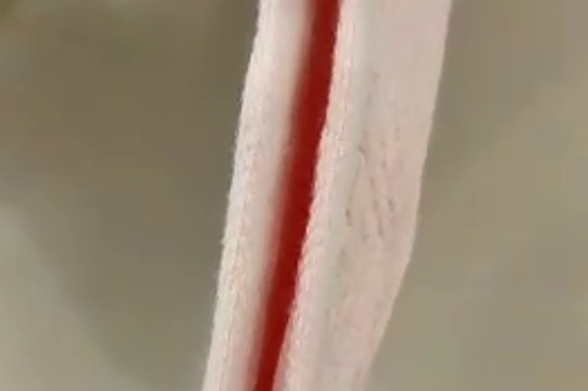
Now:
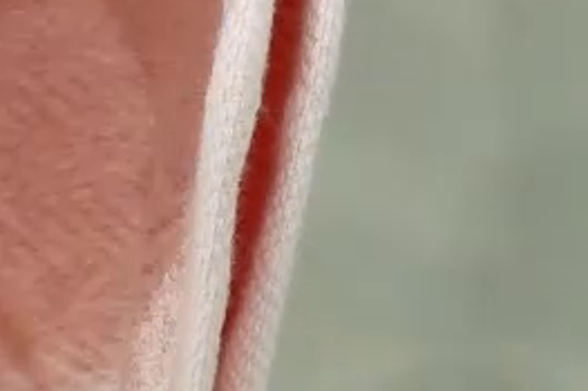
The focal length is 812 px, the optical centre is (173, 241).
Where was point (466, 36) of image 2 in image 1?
[527, 107]
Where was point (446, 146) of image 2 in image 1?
[500, 211]
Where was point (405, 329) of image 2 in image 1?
[448, 385]
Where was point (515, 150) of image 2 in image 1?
[566, 220]
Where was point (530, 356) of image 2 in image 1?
out of view
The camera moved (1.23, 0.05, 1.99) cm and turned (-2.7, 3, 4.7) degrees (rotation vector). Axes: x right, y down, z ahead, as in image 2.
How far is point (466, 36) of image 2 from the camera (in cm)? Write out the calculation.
Match in image 1: (527, 107)
Lens distortion: too large to triangulate
Depth by eye ≈ 48.3 cm
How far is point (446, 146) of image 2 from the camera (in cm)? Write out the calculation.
Match in image 1: (500, 211)
Lens distortion: too large to triangulate
Depth by eye ≈ 50.1 cm
